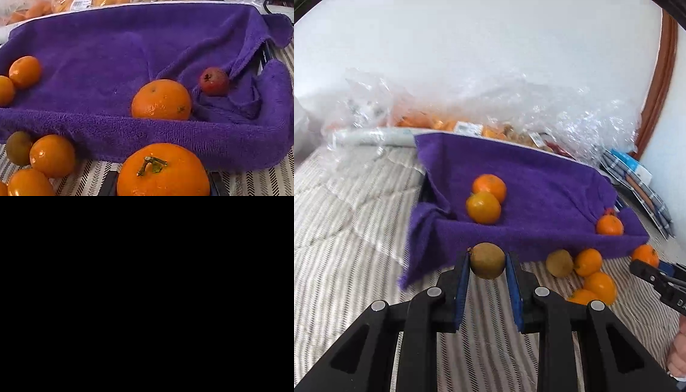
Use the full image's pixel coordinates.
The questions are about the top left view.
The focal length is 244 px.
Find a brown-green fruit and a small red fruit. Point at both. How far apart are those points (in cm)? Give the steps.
Brown-green fruit: pixel (18, 148), depth: about 16.2 cm
Small red fruit: pixel (214, 81), depth: about 18.2 cm
Difference in the image plane: about 15.8 cm
Depth difference = 18.2 - 16.2 = 2.0 cm
Straight-line distance = sqrt(difference in the image plane^2 + depth difference^2) = sqrt(15.8^2 + 2.0^2) = 15.9 cm
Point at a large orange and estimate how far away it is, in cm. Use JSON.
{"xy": [164, 188], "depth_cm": 9.3}
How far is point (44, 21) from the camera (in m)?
0.33
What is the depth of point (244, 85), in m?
0.19
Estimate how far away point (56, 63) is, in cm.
27.6
